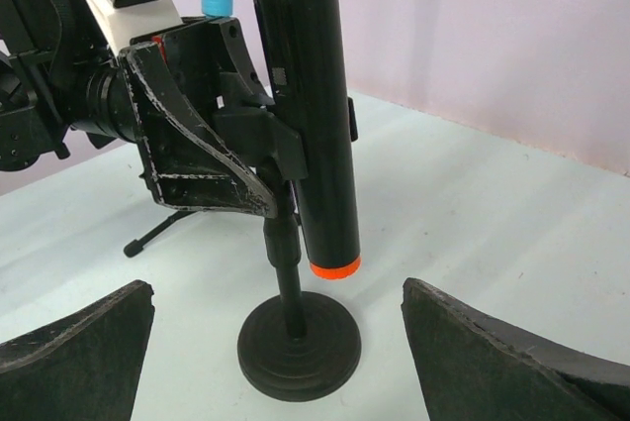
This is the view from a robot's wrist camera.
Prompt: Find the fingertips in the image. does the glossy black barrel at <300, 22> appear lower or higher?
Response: Higher.

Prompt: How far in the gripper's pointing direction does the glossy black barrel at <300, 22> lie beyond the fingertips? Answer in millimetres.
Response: Approximately 99 mm.

